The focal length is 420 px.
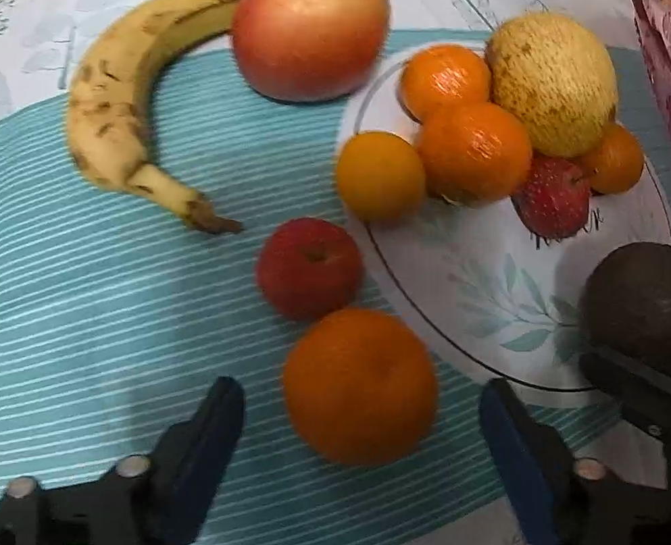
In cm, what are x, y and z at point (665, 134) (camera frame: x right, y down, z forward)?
(24.0, -10.3, 22.0)

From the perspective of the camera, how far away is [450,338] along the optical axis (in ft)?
0.484

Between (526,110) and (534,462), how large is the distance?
0.429ft

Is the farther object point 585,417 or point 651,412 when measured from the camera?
point 585,417

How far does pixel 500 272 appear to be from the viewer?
159 millimetres

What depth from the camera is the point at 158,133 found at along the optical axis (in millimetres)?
162

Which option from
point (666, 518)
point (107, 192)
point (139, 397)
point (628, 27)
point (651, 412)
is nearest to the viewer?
point (666, 518)

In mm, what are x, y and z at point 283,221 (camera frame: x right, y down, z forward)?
(-20, -19, 155)

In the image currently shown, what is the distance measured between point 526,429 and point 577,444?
0.083 meters

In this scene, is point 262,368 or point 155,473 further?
point 262,368

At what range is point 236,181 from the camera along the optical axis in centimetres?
15.8

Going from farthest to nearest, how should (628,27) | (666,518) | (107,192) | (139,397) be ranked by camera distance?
(628,27) > (107,192) > (139,397) > (666,518)

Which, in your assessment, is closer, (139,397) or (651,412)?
(651,412)

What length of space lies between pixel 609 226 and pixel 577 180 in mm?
49

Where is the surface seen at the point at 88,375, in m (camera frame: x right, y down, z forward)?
(-0.088, 0.036, 0.126)

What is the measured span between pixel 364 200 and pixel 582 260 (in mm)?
110

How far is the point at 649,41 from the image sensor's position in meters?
0.153

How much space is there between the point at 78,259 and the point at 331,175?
0.350ft

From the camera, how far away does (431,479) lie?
0.423ft

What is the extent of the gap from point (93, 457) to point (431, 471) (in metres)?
0.119

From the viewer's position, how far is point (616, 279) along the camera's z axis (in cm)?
11.8

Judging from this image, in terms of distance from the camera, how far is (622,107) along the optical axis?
0.714 ft

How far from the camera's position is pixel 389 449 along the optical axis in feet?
0.336
